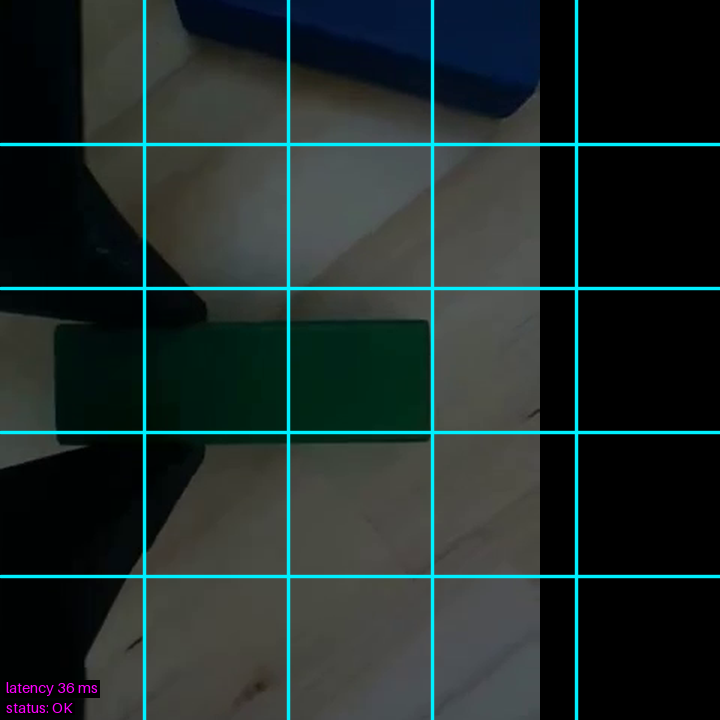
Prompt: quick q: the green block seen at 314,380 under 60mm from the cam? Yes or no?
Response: No

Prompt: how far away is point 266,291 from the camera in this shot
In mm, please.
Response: Roughly 106mm

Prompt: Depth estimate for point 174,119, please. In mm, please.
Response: Roughly 103mm

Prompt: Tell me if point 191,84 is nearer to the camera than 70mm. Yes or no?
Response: No

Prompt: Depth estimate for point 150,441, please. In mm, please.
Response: Roughly 95mm

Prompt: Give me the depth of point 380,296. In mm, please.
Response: Roughly 106mm

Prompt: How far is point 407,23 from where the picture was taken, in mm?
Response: Roughly 89mm

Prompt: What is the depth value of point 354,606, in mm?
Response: Roughly 111mm

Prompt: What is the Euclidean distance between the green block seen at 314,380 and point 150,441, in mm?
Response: Roughly 34mm

